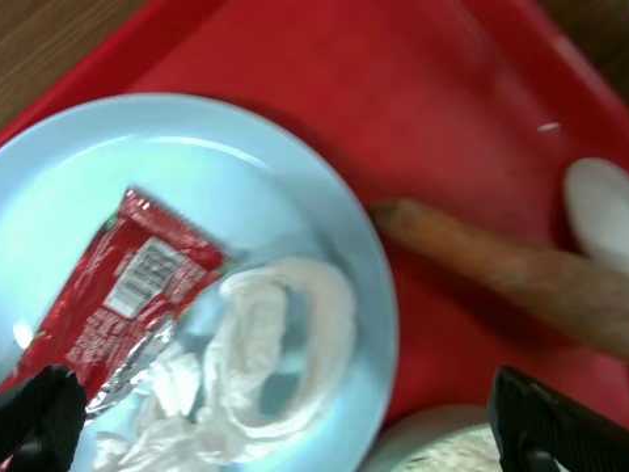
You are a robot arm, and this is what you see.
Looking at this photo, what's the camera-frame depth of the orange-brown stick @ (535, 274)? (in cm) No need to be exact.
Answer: ~17 cm.
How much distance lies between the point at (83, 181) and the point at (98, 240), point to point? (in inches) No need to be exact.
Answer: ~1 in.
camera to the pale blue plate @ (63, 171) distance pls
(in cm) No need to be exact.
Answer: ~17 cm.
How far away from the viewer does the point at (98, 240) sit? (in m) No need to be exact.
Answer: ~0.17 m.
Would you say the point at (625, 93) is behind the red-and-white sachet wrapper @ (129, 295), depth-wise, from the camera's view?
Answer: Yes.
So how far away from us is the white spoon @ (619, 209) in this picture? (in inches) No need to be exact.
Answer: ~8 in.
